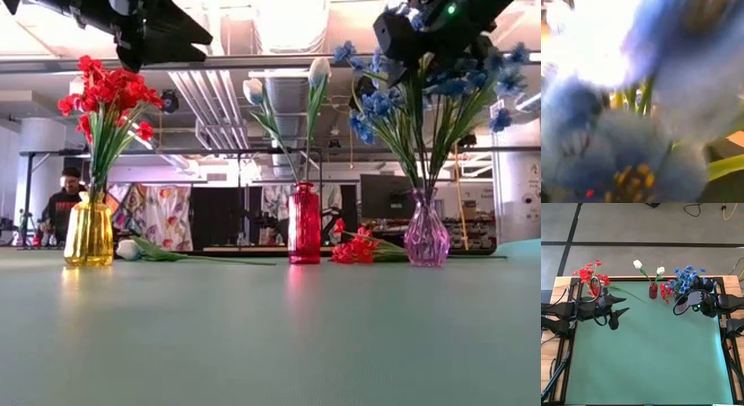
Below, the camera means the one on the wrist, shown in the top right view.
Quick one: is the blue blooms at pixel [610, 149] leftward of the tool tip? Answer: Yes
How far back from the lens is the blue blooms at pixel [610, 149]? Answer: Roughly 0.063 meters
